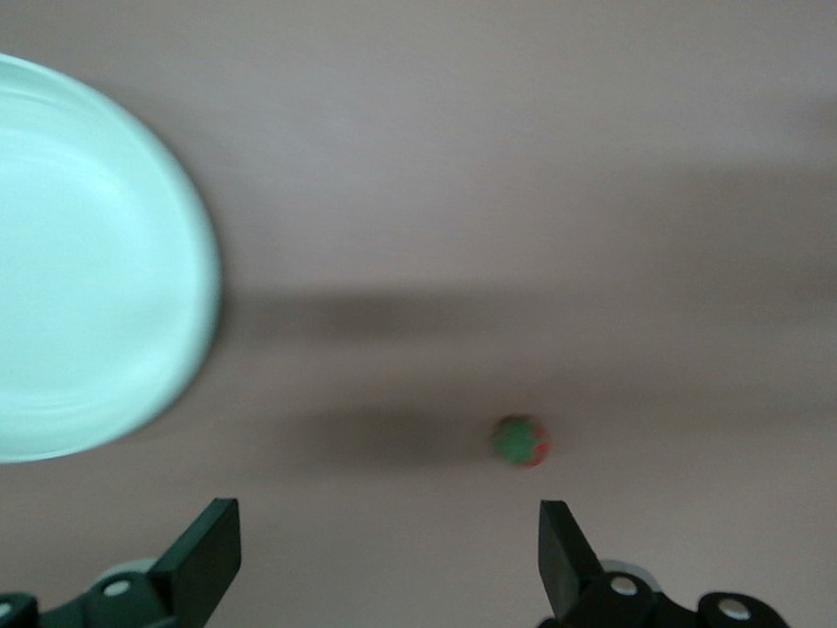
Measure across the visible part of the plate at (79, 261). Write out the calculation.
True span ≈ 17.0 cm
Edge pixels: (110, 100), (110, 440)
Apparent span = 440 - 100 = 340 px
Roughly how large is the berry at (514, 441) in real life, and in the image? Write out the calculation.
True span ≈ 3.5 cm
Edge pixels: (491, 441), (547, 441)
Apparent span = 547 - 491 = 56 px
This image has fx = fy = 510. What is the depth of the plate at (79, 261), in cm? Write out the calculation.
Distance = focal length · true span / apparent span = 510 · 17.0 / 340 = 25.5 cm
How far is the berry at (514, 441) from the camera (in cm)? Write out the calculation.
Distance = focal length · true span / apparent span = 510 · 3.5 / 56 = 31.9 cm
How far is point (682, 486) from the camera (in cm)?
35.4
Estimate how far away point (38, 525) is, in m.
0.292
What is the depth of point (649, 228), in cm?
31.4
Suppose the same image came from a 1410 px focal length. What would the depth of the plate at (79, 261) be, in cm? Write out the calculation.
Distance = focal length · true span / apparent span = 1410 · 17.0 / 340 = 70.5 cm
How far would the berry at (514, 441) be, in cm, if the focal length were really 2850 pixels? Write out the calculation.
Distance = focal length · true span / apparent span = 2850 · 3.5 / 56 = 178.1 cm
